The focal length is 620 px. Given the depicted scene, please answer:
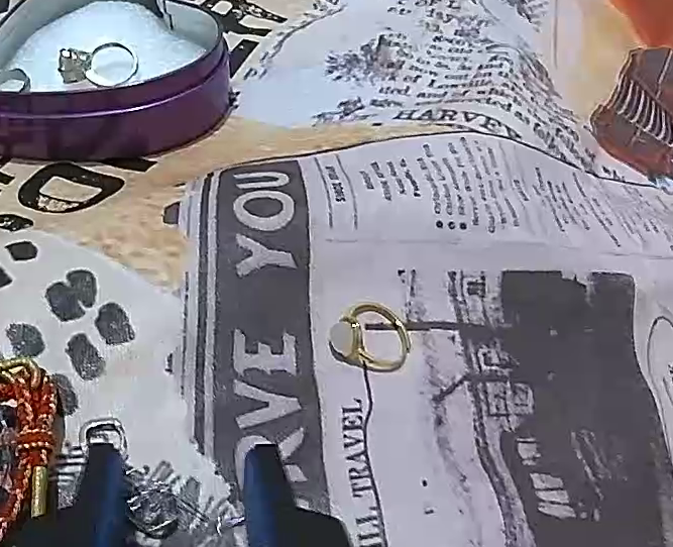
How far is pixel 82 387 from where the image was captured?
5.00 inches

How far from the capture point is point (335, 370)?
146 mm

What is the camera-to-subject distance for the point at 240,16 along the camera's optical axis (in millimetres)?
281

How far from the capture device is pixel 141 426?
0.125m

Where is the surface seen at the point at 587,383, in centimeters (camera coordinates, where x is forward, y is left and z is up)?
(16.9, -7.4, -2.9)

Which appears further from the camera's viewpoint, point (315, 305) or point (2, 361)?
point (315, 305)

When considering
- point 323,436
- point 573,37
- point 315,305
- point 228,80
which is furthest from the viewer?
point 573,37

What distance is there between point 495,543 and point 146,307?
0.318 feet

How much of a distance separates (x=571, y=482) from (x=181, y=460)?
0.316 ft

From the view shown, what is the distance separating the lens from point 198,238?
0.504 ft

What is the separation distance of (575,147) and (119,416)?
0.201 meters

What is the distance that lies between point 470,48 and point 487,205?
13.3 centimetres

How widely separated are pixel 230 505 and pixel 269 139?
14.4 centimetres

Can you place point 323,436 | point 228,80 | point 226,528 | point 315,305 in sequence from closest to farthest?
point 226,528
point 323,436
point 315,305
point 228,80

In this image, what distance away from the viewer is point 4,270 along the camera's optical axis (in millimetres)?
140

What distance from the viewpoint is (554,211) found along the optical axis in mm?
201

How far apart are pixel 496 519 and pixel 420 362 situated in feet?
0.142

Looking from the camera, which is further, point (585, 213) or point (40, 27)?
point (40, 27)

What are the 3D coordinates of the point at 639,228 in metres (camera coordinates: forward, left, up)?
(0.214, -0.115, 0.018)

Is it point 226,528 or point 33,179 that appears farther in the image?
point 33,179

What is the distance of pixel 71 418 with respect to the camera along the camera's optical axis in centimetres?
12.2

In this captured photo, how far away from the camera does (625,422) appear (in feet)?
0.541

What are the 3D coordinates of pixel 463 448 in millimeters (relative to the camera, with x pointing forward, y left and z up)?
(141, -31, -40)
